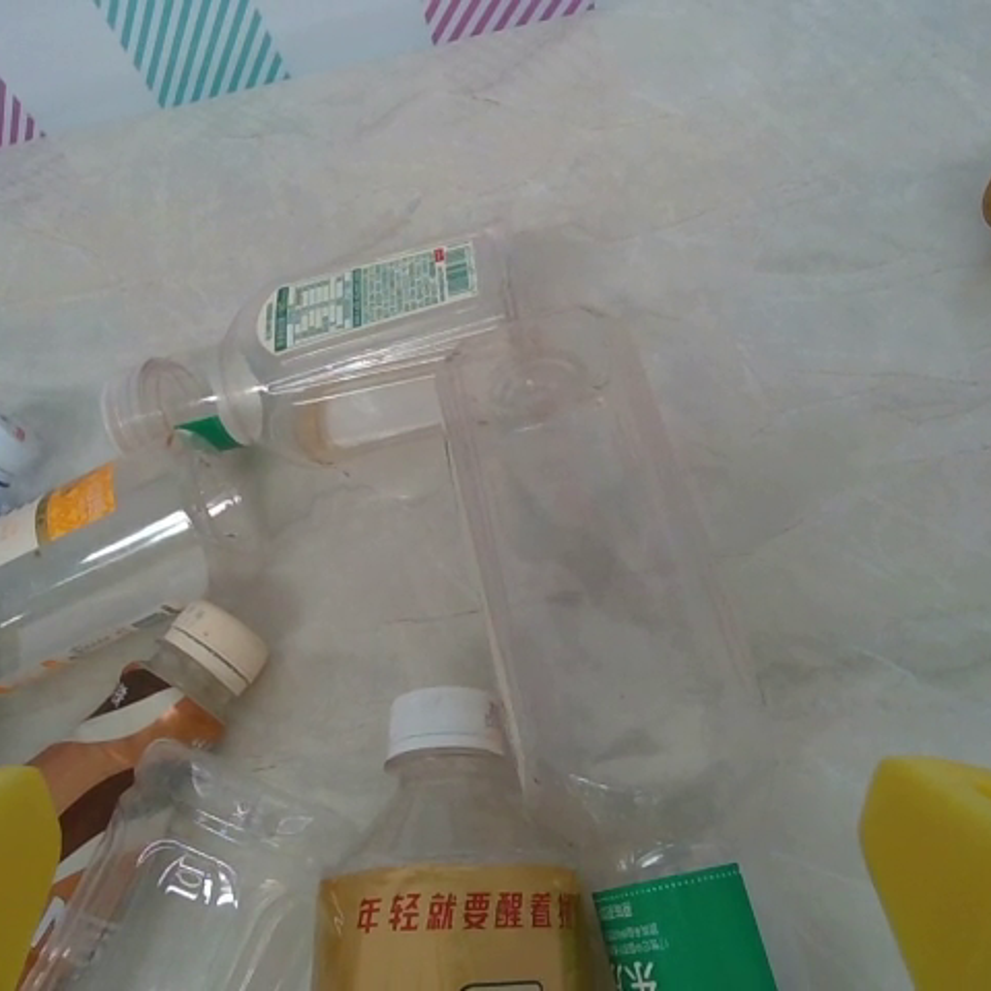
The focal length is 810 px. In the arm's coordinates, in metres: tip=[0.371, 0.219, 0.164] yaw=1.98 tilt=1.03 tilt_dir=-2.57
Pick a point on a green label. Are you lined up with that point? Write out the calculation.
Green label: at (684, 930)
Where the gripper would land if lowered straight down: (583, 891)
Error right in the picture ~ 0.021 m
Error up in the picture ~ -0.008 m
Picture right, in the arm's axes = (cos(yaw), sin(yaw)) = (cos(1.98), sin(1.98)) = (-0.398, 0.917)
Picture up, in the arm's axes = (-sin(yaw), cos(yaw)) = (-0.917, -0.398)
Move = error right * picture right + error up * picture up = 0.021 * (-0.398, 0.917) + (-0.008) * (-0.917, -0.398) = (-0.001, 0.022) m
Target = tip + move = (0.371, 0.219) + (-0.001, 0.022) = (0.370, 0.241) m
Length of the move = sqrt((-0.001)**2 + 0.022**2) = 0.022 m
Lined up (within 0.02 m)? 0.022 >= 0.02, so no
